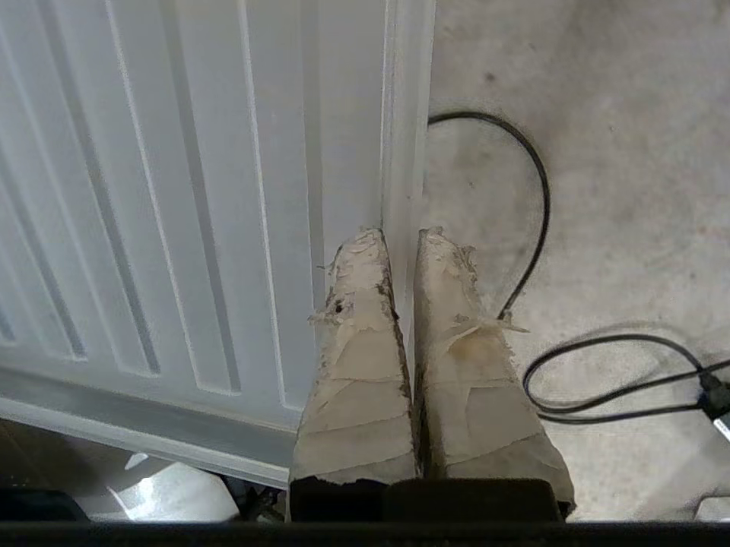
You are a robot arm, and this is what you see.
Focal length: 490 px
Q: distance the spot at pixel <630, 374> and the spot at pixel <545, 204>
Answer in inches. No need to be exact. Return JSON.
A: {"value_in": 9}
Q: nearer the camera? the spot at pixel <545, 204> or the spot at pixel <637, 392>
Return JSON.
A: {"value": "spot at pixel <545, 204>"}
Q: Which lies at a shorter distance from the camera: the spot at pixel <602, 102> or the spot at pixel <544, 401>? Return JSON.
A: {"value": "spot at pixel <602, 102>"}
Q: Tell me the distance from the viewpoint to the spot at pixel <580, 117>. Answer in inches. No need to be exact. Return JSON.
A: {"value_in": 17}
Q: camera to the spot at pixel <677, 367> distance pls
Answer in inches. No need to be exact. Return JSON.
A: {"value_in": 21}
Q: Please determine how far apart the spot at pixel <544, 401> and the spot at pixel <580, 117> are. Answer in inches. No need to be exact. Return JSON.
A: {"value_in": 12}
